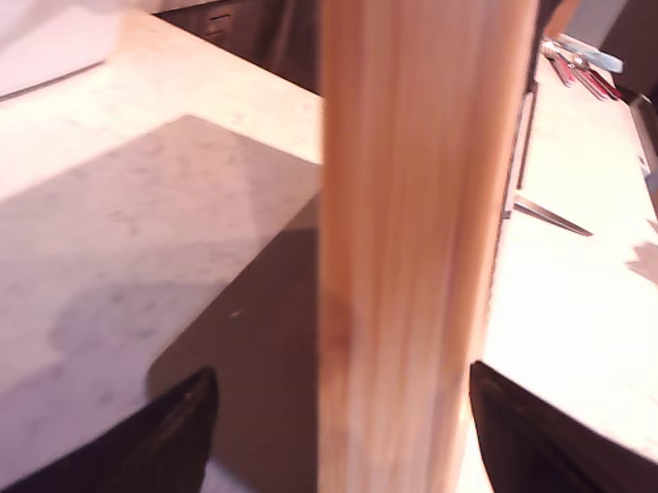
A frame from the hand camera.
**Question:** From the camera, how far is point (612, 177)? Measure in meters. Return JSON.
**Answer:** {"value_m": 0.611}

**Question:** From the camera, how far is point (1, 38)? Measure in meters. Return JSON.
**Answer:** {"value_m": 0.295}

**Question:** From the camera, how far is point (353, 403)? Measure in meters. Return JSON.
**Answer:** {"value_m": 0.140}

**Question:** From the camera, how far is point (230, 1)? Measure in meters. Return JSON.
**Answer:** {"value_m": 0.755}

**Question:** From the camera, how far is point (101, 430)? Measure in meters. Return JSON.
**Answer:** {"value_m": 0.198}

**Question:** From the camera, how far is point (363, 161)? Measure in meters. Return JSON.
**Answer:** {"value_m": 0.112}

